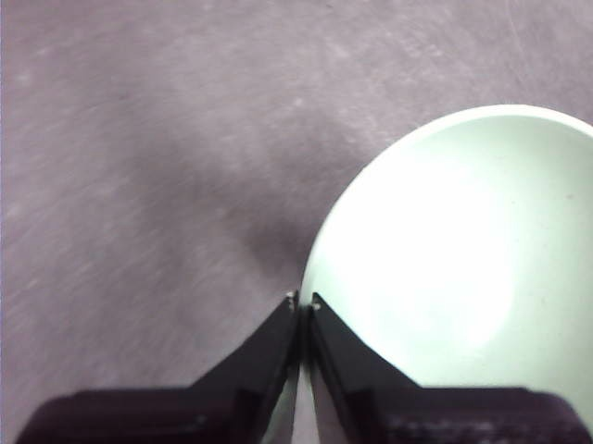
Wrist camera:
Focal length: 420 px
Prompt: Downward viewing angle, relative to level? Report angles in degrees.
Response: 69

